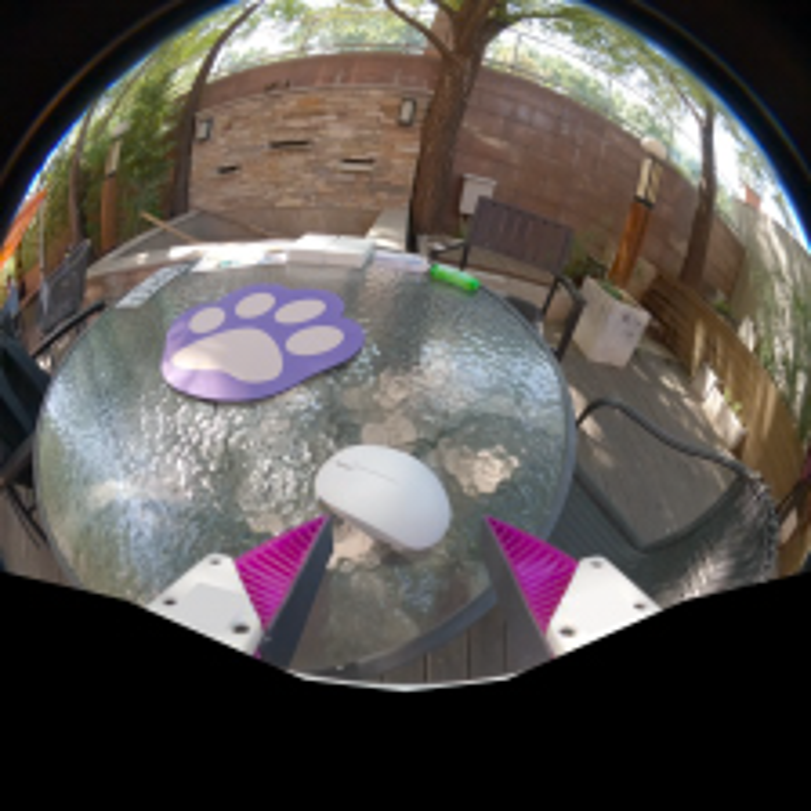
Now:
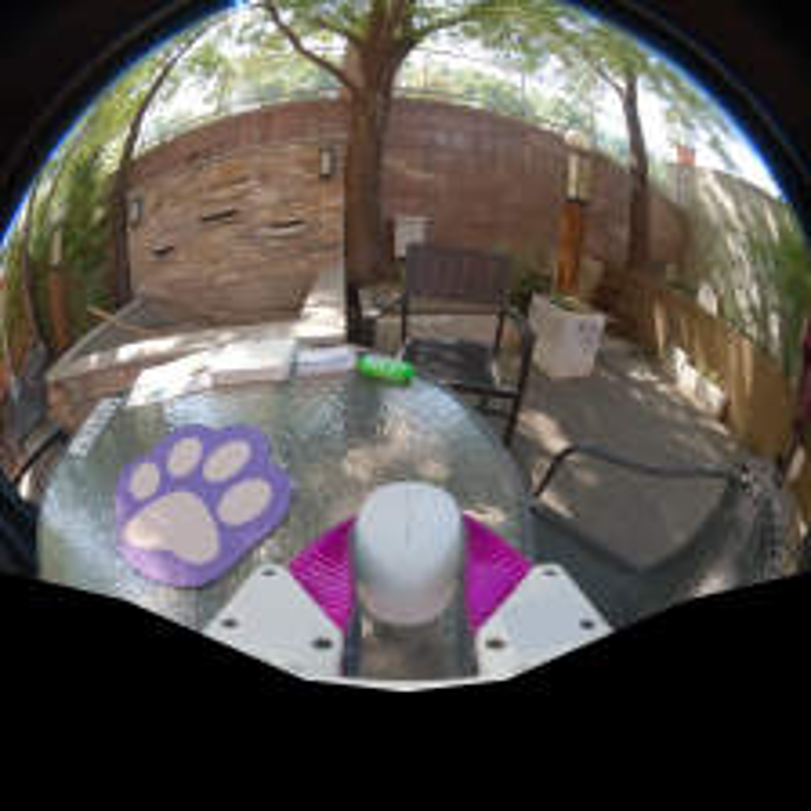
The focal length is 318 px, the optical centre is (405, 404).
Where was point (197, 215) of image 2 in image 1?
[267, 139]
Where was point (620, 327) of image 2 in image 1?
[661, 334]
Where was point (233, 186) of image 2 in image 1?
[309, 118]
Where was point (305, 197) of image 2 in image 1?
[381, 139]
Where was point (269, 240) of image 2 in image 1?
[338, 173]
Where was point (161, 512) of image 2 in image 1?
[221, 343]
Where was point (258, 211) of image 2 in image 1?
[331, 145]
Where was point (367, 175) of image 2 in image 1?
[445, 131]
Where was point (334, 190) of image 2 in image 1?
[411, 138]
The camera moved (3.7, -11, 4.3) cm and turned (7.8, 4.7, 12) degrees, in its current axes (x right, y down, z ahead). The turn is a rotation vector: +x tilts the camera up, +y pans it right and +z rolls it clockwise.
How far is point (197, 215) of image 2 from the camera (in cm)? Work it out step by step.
Same point in image 1: (267, 139)
Lens distortion: too large to triangulate
Depth by eye ≈ 224.8 cm
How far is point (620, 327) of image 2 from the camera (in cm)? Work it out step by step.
Same point in image 1: (661, 334)
Lens distortion: too large to triangulate
Depth by eye ≈ 331.4 cm
